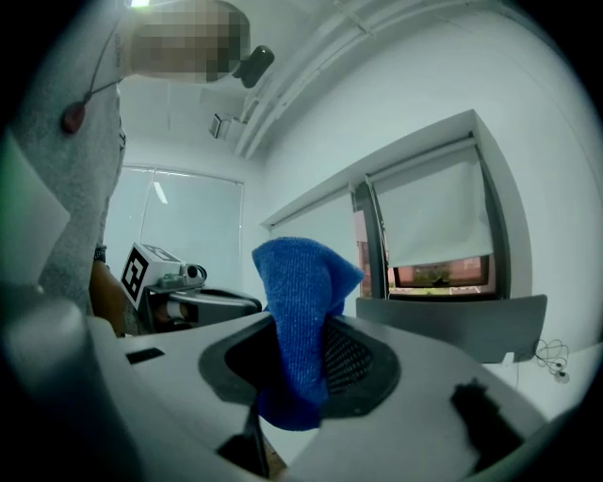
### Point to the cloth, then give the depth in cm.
column 300, row 282, 9.8 cm

